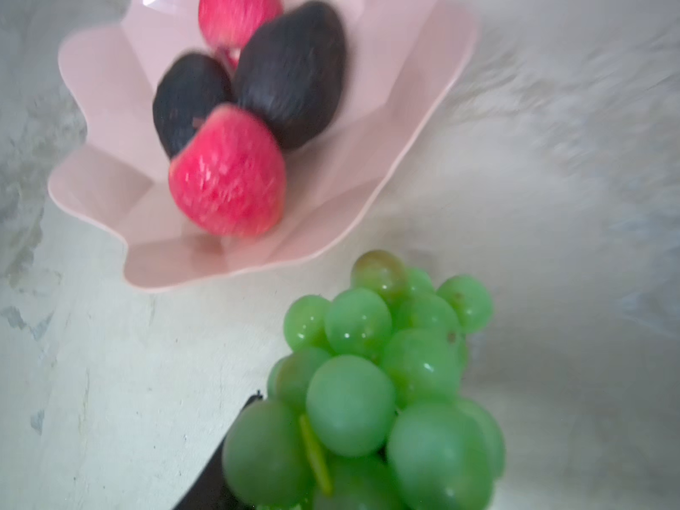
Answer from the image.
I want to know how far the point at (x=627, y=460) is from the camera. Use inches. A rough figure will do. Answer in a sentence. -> The camera sees the point at (x=627, y=460) at a depth of 6 inches.
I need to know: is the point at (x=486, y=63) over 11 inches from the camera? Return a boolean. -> false
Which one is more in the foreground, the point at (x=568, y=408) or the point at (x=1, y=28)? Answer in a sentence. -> Out of the point at (x=568, y=408) and the point at (x=1, y=28), closest to the camera is the point at (x=568, y=408).
